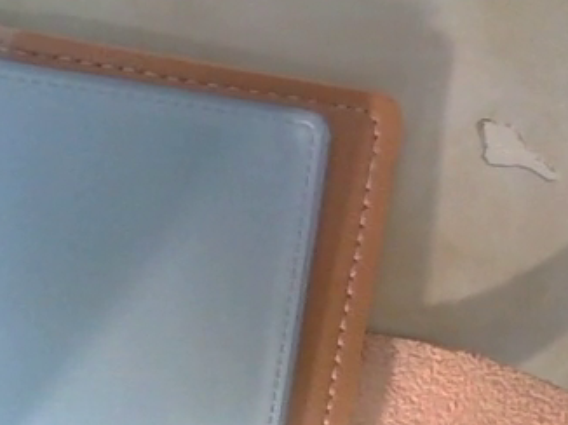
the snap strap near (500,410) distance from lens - 121 mm
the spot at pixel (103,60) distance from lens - 108 mm
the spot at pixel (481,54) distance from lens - 110 mm
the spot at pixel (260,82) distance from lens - 109 mm
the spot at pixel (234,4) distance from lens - 107 mm
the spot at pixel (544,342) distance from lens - 121 mm
